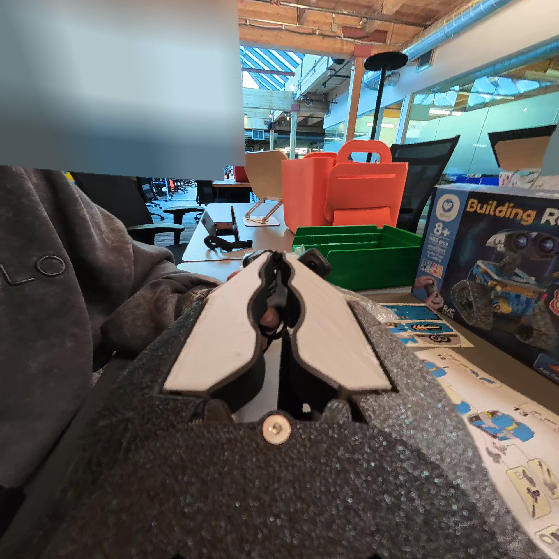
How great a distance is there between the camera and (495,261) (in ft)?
1.147

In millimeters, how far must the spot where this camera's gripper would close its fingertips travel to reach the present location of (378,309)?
310

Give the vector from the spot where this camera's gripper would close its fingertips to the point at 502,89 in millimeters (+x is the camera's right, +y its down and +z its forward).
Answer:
(3705, -3143, 3741)

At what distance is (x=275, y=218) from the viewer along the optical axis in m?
1.259

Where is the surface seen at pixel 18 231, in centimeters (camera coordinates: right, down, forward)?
(-23.3, -4.3, 21.0)

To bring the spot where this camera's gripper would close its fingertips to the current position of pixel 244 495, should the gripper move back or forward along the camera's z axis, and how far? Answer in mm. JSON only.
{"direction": "back", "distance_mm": 110}

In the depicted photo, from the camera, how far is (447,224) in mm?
411

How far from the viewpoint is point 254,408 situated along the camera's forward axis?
0.864 ft

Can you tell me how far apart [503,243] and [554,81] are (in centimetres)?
552.0

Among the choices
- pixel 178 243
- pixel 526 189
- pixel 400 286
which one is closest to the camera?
pixel 526 189

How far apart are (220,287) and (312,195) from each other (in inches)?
24.85

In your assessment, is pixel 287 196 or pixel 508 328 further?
pixel 287 196

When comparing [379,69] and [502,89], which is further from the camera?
[502,89]

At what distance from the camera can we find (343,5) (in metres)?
3.955

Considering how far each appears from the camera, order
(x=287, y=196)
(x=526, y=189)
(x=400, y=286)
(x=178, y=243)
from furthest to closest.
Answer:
1. (x=178, y=243)
2. (x=287, y=196)
3. (x=400, y=286)
4. (x=526, y=189)

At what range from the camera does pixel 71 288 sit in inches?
9.35

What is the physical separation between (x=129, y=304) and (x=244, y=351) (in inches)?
12.16

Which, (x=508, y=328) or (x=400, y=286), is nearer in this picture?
(x=508, y=328)

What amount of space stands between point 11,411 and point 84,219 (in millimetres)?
191

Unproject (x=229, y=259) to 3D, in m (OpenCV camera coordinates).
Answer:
(-0.145, -0.057, 0.682)

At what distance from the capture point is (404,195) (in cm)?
121.5

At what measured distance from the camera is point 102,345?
309 millimetres

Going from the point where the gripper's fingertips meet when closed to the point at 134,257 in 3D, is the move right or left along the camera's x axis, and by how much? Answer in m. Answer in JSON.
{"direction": "left", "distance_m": 0.215}

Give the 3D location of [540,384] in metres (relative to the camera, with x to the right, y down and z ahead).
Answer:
(0.340, 0.137, 0.305)

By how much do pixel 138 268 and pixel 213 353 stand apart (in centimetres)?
33.8

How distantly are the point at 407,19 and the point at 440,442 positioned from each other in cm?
661.1

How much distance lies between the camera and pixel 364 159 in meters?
4.104
